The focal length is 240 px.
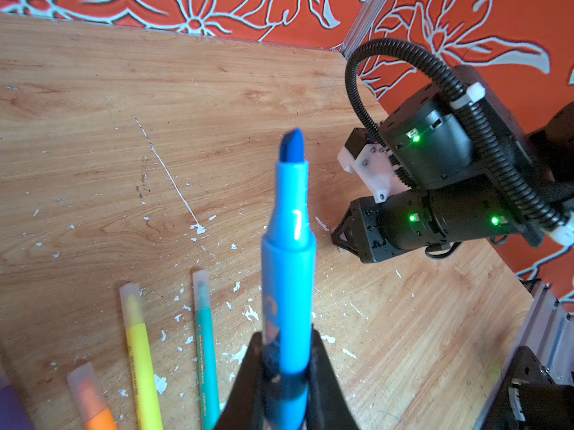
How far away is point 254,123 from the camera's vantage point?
0.405 metres

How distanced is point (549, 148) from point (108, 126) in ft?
1.402

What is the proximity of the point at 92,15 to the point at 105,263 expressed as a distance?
1.240ft

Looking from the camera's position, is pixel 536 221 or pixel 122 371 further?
pixel 122 371

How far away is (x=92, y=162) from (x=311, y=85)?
446 mm

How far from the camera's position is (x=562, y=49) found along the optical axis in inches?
17.27

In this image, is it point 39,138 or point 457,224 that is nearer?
point 457,224

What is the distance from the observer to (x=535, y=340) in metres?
0.439

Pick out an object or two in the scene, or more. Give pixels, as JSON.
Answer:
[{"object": "blue pen", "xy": [288, 267]}]

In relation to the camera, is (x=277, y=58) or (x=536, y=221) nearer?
(x=536, y=221)

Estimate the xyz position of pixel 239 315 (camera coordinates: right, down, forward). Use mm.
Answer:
(-51, 99, 258)

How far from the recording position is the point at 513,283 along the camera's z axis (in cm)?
49.4

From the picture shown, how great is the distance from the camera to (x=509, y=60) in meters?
0.493

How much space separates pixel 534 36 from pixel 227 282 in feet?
2.242

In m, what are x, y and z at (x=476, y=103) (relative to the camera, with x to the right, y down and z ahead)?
(0.131, -0.072, 0.169)

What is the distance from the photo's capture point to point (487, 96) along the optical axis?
0.566 ft

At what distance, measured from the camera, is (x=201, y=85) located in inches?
15.45

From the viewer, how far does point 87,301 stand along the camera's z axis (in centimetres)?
20.9
